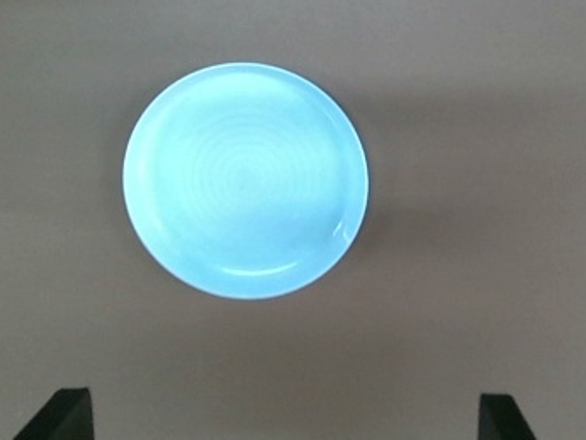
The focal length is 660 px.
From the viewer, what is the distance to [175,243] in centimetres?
53.4

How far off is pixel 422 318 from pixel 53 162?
0.321 meters

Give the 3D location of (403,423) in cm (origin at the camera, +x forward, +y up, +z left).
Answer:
(57.6, -17.5, -9.6)

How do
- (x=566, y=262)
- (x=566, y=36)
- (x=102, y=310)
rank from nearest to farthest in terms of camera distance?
1. (x=566, y=36)
2. (x=566, y=262)
3. (x=102, y=310)

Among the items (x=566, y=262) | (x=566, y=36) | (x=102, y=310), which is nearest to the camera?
(x=566, y=36)

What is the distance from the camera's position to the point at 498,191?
51.0 cm

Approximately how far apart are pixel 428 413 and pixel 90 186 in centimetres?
34.0

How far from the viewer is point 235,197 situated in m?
0.522

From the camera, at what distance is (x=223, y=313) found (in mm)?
555

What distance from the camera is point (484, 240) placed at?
20.59 inches

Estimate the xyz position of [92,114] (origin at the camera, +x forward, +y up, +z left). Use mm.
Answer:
(509, 81, 153)

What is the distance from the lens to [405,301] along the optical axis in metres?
0.543

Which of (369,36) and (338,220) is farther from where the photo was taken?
(338,220)

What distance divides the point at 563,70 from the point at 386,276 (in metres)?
0.212

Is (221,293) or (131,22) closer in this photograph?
(131,22)

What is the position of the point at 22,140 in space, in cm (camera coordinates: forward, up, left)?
(51.8, 6.3, 20.8)

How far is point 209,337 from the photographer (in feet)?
1.842

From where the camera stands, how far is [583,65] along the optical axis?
47.6cm

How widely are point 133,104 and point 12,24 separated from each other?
0.344 ft

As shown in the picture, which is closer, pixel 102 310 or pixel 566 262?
pixel 566 262

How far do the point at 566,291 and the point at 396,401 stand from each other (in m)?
0.171

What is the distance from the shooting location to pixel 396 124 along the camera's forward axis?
1.636 ft

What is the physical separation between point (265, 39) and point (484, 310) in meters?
0.281
